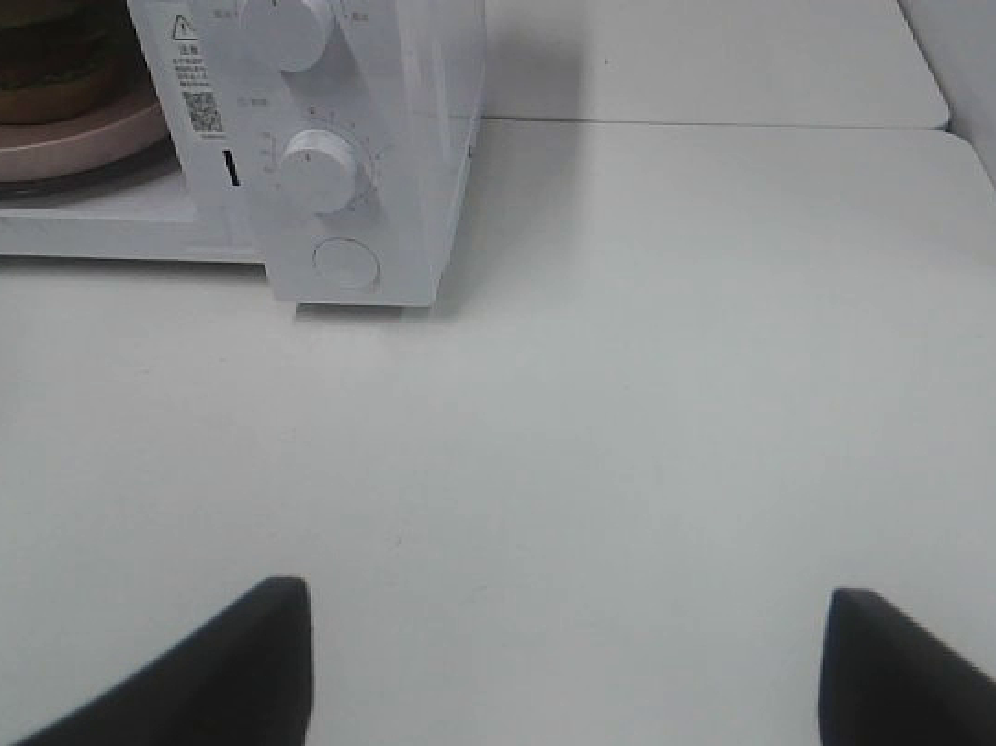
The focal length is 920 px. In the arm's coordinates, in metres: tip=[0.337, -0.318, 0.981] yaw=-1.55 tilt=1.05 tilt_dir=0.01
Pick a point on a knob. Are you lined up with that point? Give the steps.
Knob: pixel (287, 32)
Going straight down, the gripper lands: below the image
Error right in the image ≈ -0.116 m
Error up in the image ≈ 0.324 m
Image right, in the arm's axes = (cos(yaw), sin(yaw)) = (cos(-1.55), sin(-1.55)) = (0.021, -1.000)
Image up, in the arm's axes = (-sin(yaw), cos(yaw)) = (1.000, 0.021)
Move = error right * image right + error up * image up = -0.116 * (0.021, -1.000) + 0.324 * (1.000, 0.021) = (0.322, 0.123) m
New position = tip + move = (0.337, -0.318) + (0.322, 0.123) = (0.659, -0.195) m
Length of the move = sqrt(0.322^2 + 0.123^2) = 0.345 m
Lined up (within 0.02 m)? 0.345 >= 0.02, so no
